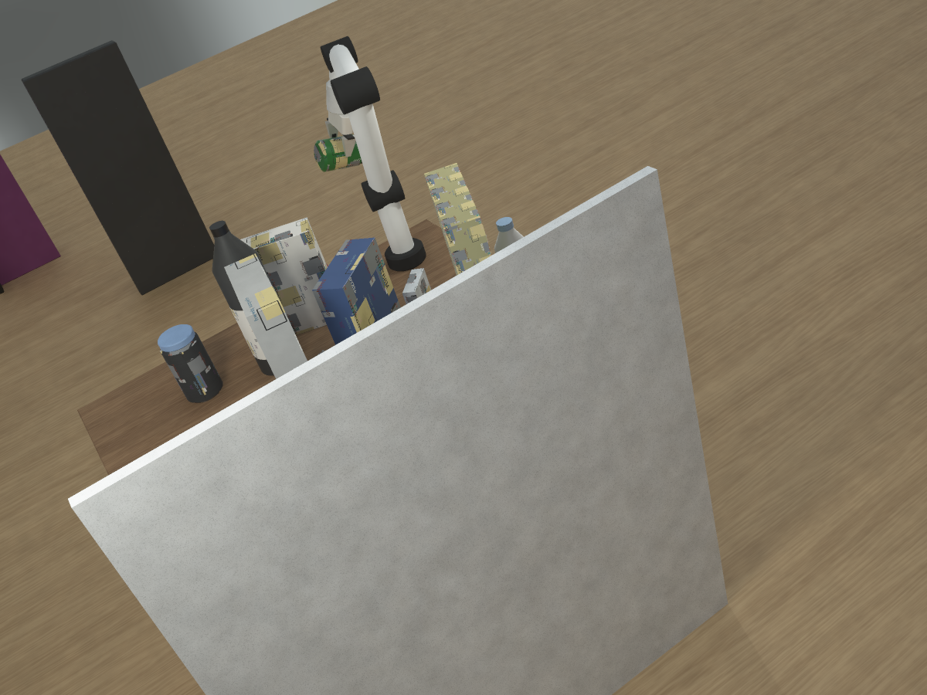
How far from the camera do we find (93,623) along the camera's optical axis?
231.0cm

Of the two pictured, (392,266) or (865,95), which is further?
(865,95)

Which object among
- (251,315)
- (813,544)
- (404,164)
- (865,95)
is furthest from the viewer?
(404,164)

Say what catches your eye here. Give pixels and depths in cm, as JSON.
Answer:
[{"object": "jar", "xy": [190, 364], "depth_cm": 177.2}]

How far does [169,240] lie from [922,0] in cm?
315.0

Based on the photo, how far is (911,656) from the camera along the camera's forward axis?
5.585 feet

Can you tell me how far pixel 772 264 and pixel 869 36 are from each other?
5.196 ft

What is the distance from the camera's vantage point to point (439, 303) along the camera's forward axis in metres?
1.232

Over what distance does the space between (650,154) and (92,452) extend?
213.4 cm

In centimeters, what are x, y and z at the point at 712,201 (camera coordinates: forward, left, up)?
(309.3, -80.3, 46.9)

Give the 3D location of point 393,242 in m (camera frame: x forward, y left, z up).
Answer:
(2.001, 0.146, 0.218)

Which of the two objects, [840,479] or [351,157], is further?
[351,157]

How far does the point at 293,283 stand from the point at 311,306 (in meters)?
0.063

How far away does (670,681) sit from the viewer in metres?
1.787

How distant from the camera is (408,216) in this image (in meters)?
3.578

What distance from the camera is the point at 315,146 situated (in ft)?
7.906

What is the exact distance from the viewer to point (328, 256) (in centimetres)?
349.1

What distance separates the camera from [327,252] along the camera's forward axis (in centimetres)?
351.6
